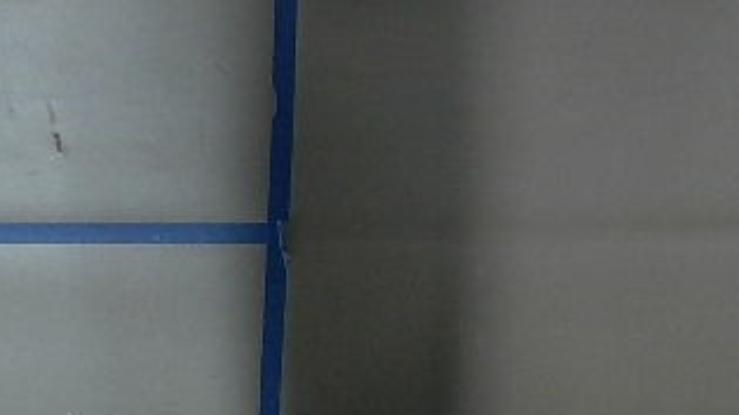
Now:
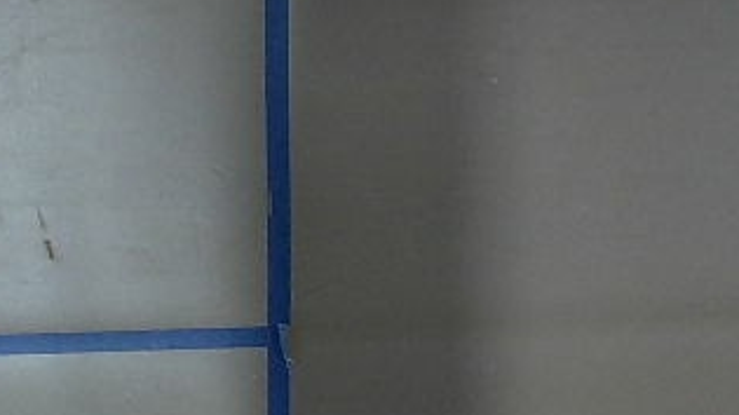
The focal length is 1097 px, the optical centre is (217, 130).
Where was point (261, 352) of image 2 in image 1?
[260, 248]
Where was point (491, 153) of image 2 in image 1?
[491, 60]
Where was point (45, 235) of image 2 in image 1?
[54, 128]
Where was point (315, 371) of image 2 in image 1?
[311, 268]
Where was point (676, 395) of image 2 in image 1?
[656, 300]
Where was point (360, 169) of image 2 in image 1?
[363, 72]
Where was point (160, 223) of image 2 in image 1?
[167, 119]
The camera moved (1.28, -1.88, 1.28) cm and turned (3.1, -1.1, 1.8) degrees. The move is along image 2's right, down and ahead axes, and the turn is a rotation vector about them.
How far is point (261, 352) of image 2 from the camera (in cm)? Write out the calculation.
Match in image 1: (260, 248)
Lens distortion: small
Corrected for the turn = (260, 248) rotated by (-3.1, 1.1, -1.8) degrees = (286, 307)
Disparity in y = 307 - 352 = -45 px
Pixels from centre = 307 - 130 = 177 px
Depth = (focal length * move down - pixels from centre * move ahead) / disparity = (1097 * (-1.88) - 177 * 1.28) / (-45) = (-2062.36 - 226.56) / (-45) = -2288.92 / (-45) = 50.9 cm
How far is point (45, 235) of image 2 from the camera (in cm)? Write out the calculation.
Match in image 1: (54, 128)
Lens distortion: small
Corrected for the turn = (54, 128) rotated by (-3.1, 1.1, -1.8) degrees = (76, 192)
Disparity in y = 192 - 235 = -43 px
Pixels from centre = 192 - 130 = 62 px
Depth = (focal length * move down - pixels from centre * move ahead) / disparity = (1097 * (-1.88) - 62 * 1.28) / (-43) = (-2062.36 - 79.36) / (-43) = -2141.72 / (-43) = 49.8 cm
